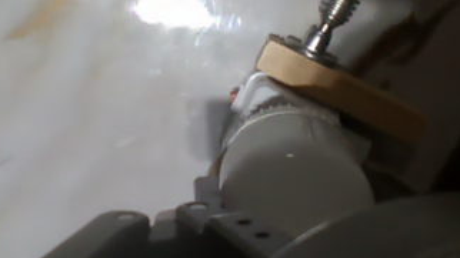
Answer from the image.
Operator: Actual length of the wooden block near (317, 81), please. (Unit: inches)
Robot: The object referred to as the wooden block near (317, 81) is roughly 3.0 inches long.
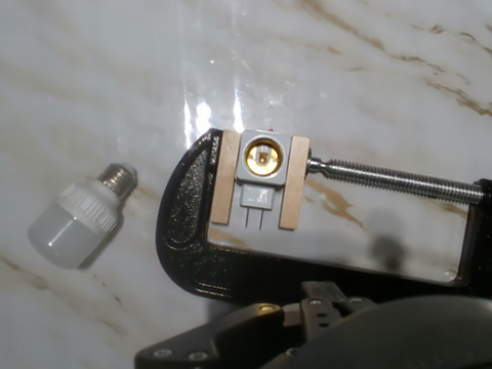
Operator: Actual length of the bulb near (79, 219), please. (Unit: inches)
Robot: The object referred to as the bulb near (79, 219) is roughly 3.8 inches long.
